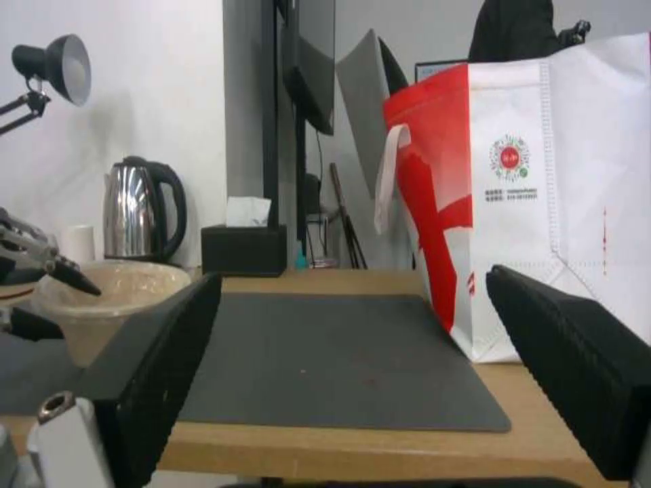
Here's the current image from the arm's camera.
Input: How far from the camera would you say pixel (535, 98) is?
Output: The estimated depth of pixel (535, 98) from the camera is 39.3 cm.
Input: Is pixel (144, 158) nearer than 57 cm to the camera or not? Return a boolean.
Output: False
Input: distance pixel (440, 28) and pixel (229, 375)
Output: From pixel (440, 28) to pixel (229, 375) it is 327.0 cm.
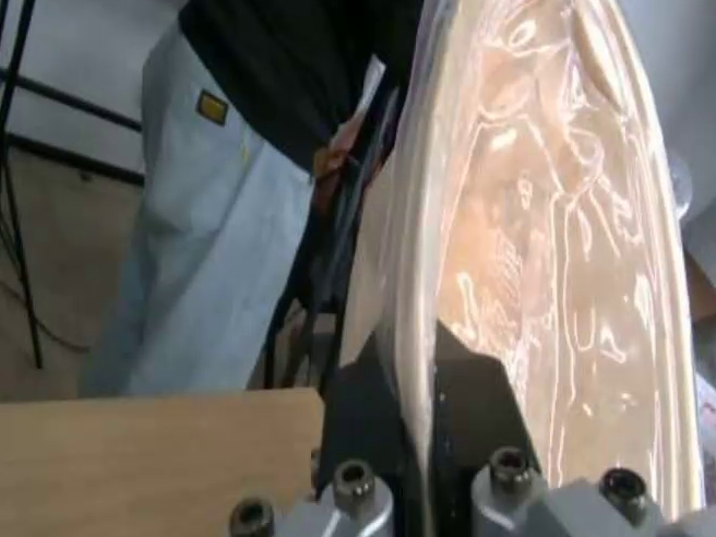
Input: How far from the camera would you say pixel (9, 341) is?
Output: The estimated depth of pixel (9, 341) from the camera is 159.6 cm.
Input: Is pixel (401, 303) nearer than 20 cm to the camera or not? Return a boolean.
Output: True
Input: distance pixel (451, 364) and pixel (108, 183)
Output: From pixel (451, 364) to pixel (108, 183) it is 275.6 cm.
